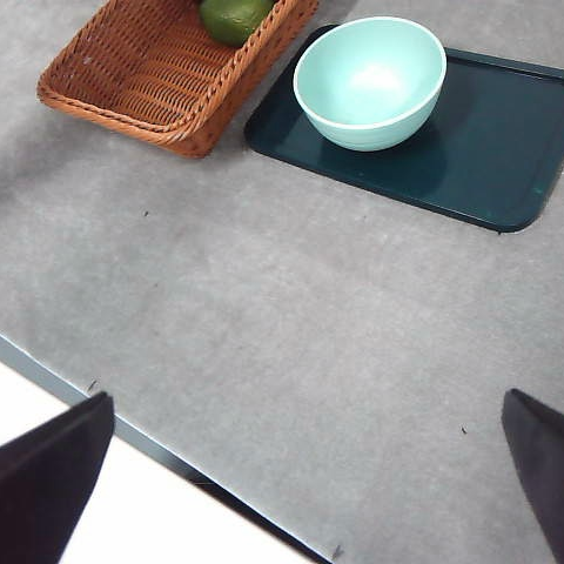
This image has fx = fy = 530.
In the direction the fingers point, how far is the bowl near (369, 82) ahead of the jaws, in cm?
39.2 cm
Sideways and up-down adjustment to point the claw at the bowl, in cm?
5.4 cm right; 6.5 cm up
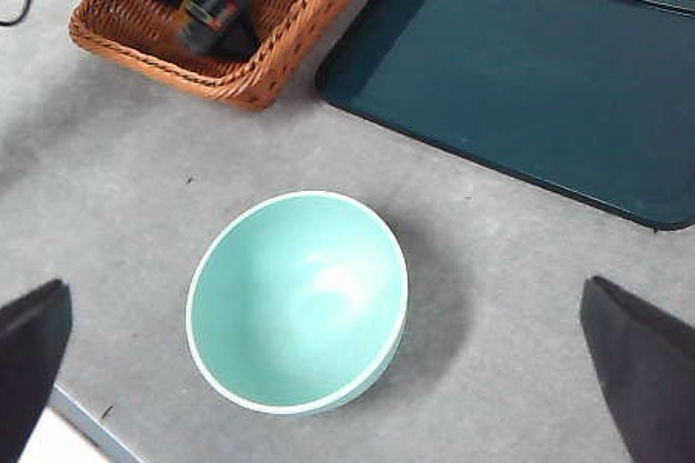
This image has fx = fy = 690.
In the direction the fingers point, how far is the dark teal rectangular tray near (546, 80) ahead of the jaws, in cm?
32.9 cm
